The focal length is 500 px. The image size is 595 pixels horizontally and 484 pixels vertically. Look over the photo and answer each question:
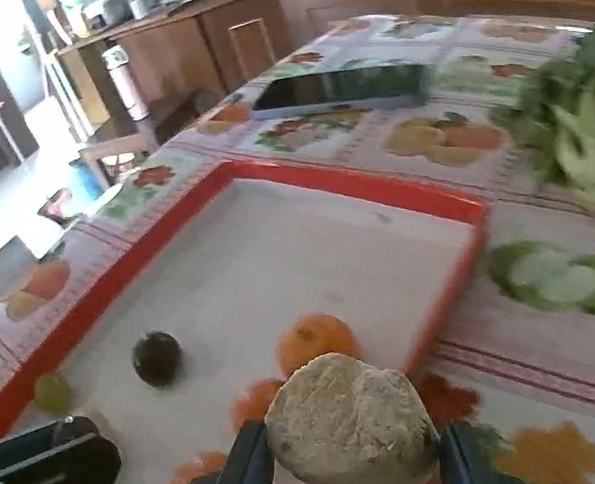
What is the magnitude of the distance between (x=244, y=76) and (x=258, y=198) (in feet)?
4.137

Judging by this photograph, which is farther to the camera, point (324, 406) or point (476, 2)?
point (476, 2)

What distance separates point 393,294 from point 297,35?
1.349 meters

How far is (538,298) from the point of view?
222 mm

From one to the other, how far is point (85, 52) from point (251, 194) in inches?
71.84

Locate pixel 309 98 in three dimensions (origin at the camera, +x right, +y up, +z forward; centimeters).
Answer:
(1.0, 13.5, 45.2)

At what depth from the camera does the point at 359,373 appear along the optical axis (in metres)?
0.115

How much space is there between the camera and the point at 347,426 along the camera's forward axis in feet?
0.353

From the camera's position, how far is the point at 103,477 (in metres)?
0.136

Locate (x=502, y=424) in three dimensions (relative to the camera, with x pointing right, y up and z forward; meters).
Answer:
(0.084, -0.074, 0.181)

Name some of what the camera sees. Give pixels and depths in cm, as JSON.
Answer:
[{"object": "phone", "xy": [347, 89], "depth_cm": 44.6}, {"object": "round beige fruit", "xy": [351, 440], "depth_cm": 10.5}]

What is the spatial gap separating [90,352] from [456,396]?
21.5cm

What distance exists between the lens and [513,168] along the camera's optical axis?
30.7cm

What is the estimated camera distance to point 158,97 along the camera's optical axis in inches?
64.79

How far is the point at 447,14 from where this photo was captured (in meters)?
1.133

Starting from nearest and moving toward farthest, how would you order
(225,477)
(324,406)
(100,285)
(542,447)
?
(225,477) → (324,406) → (542,447) → (100,285)

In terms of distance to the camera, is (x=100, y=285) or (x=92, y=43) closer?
(x=100, y=285)

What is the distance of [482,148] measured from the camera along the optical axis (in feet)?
1.100
